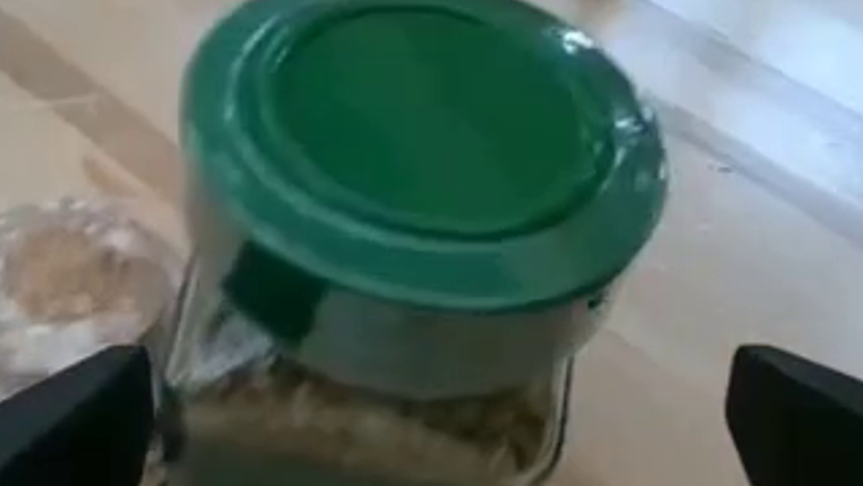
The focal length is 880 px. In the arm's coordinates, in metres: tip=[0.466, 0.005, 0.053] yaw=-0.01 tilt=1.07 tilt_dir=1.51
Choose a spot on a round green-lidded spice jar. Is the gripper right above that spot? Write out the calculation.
Round green-lidded spice jar: pixel (413, 301)
Where the gripper would land: (450, 393)
Gap right in the picture ≈ -0.011 m
Gap up in the picture ≈ -0.017 m, ignoring height (the point only appears above the landing spot because of the viewpoint)
Picture right, in the arm's axes = (cos(yaw), sin(yaw)) = (cos(-0.01), sin(-0.01)) = (1.000, -0.010)
Picture up, in the arm's axes = (-sin(yaw), cos(yaw)) = (0.010, 1.000)
Move = gap right × picture right + gap up × picture up = -0.011 × (1.000, -0.010) + (-0.017) × (0.010, 1.000) = (-0.011, -0.017) m
New position = tip + move = (0.466, 0.005) + (-0.011, -0.017) = (0.455, -0.012) m
Length of the move = √((-0.011)² + (-0.017)²) = 0.02025 m
Lined up (within 0.02 m)? 0.02025 ≥ 0.02, so no
